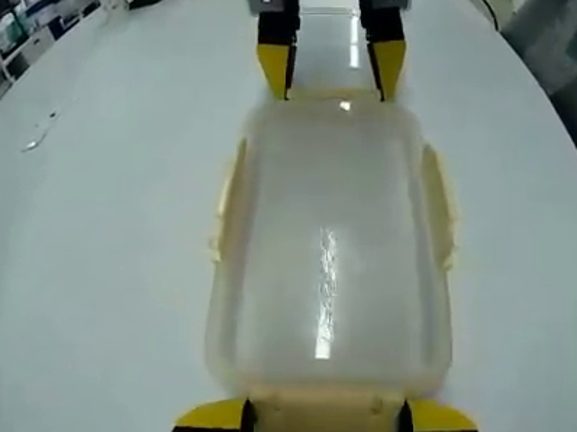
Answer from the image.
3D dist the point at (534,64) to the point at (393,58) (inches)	12
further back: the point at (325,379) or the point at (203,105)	point at (203,105)
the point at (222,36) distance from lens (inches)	12
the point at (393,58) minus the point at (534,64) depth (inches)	-4
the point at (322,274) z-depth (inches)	5
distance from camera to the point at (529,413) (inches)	3
